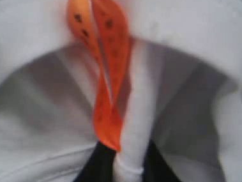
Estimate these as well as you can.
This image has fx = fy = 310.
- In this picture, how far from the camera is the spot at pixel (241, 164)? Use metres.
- 0.128 m
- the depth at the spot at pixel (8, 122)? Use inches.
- 4.6 in
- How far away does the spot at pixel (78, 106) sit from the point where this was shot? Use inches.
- 4.6 in
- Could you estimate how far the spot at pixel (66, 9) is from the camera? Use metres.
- 0.100 m
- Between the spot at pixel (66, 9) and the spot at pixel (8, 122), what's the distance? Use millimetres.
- 47 mm
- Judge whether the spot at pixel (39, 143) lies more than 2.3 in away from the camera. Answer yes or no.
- yes
